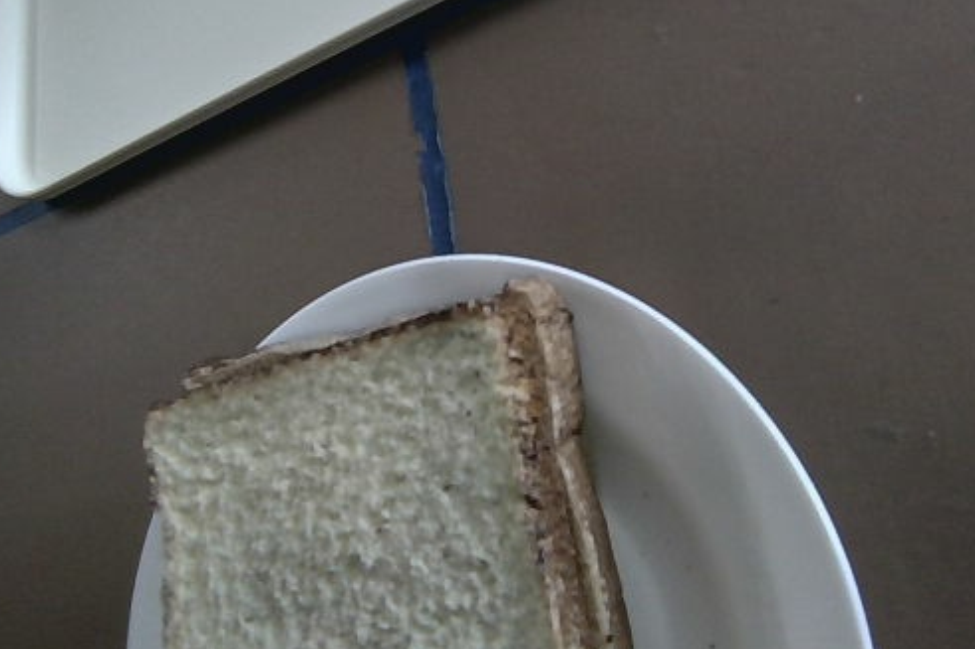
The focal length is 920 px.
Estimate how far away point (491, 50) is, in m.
0.307
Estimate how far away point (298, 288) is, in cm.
32.1
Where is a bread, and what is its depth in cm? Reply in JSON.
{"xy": [386, 534], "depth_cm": 20.8}
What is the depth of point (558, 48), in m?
0.294
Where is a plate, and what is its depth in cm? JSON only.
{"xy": [737, 584], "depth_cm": 20.4}
